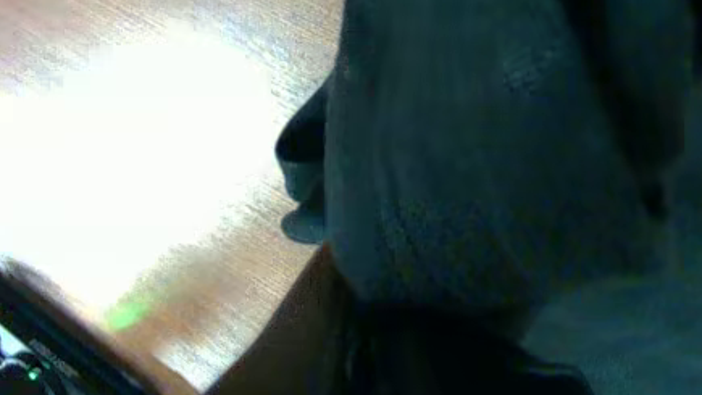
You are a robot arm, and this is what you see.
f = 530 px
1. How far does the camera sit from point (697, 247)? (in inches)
6.7 in
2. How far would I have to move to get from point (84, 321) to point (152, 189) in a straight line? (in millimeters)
146 mm
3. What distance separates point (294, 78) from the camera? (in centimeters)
23.3 cm
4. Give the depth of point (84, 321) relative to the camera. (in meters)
0.383 m
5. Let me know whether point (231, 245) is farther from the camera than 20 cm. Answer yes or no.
yes
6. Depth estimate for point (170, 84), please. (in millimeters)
270 mm
